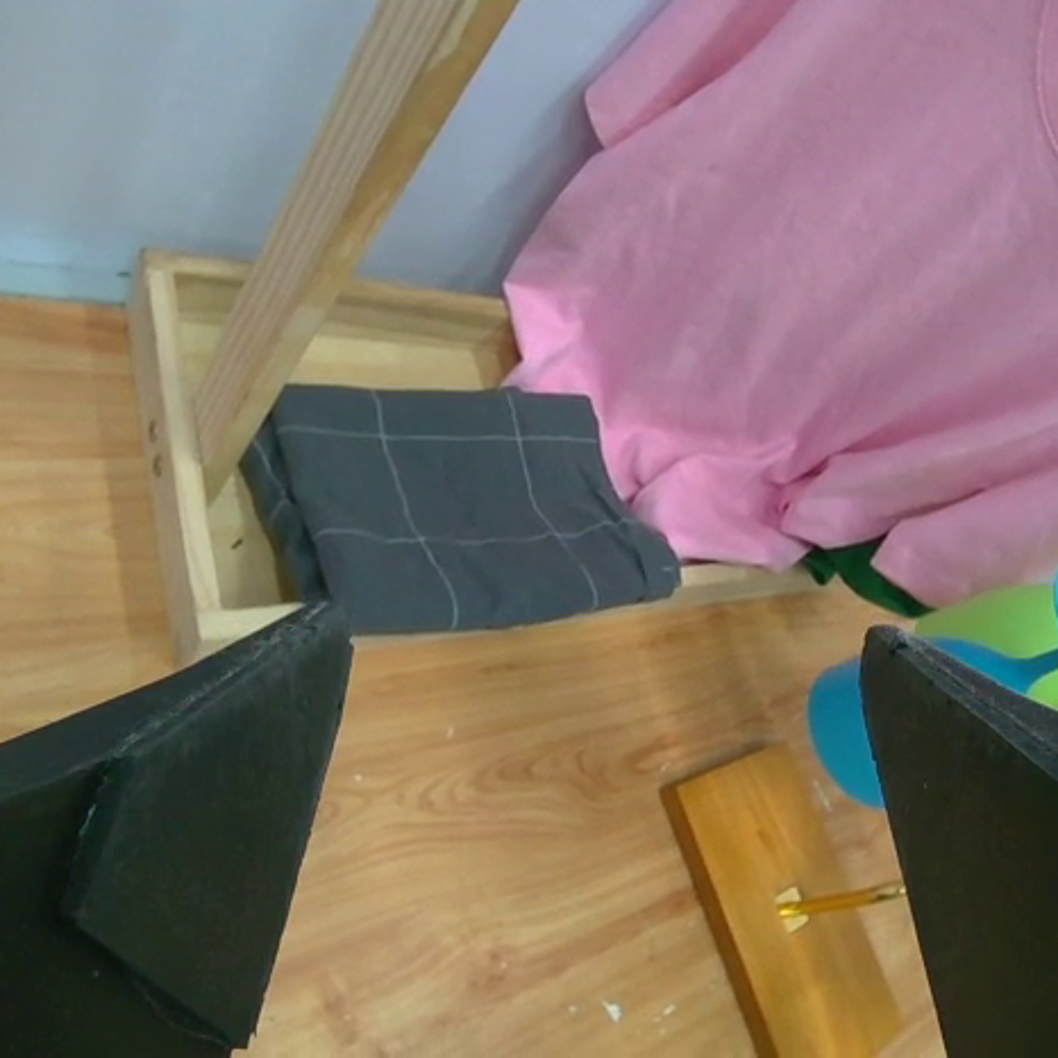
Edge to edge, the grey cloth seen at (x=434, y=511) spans twenty-four centimetres.
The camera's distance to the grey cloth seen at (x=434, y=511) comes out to fifty-four centimetres.
